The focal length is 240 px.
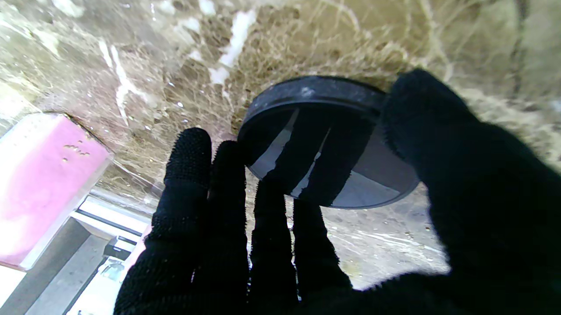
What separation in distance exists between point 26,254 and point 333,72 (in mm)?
230

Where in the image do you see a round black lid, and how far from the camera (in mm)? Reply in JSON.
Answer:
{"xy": [329, 139], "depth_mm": 105}

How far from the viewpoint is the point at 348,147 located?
106mm

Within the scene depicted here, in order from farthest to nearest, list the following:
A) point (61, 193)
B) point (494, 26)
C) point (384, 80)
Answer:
point (61, 193)
point (384, 80)
point (494, 26)

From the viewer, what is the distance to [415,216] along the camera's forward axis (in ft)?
0.505

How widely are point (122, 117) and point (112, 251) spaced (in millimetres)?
429

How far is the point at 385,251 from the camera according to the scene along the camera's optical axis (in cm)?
21.8

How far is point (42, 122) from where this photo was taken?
7.13 inches

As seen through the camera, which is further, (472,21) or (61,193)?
(61,193)

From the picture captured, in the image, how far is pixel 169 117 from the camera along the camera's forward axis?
0.146 metres

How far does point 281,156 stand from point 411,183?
6.2 cm

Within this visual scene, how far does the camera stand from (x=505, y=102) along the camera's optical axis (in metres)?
0.079

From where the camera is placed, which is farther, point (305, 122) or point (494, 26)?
point (305, 122)

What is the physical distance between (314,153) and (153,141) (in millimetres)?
125

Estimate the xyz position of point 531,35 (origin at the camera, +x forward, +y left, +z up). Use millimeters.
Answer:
(63, -70, 33)

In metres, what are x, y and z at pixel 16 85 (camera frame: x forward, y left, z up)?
(0.170, 0.187, 0.052)

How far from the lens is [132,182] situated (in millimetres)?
275

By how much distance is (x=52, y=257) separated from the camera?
466 millimetres
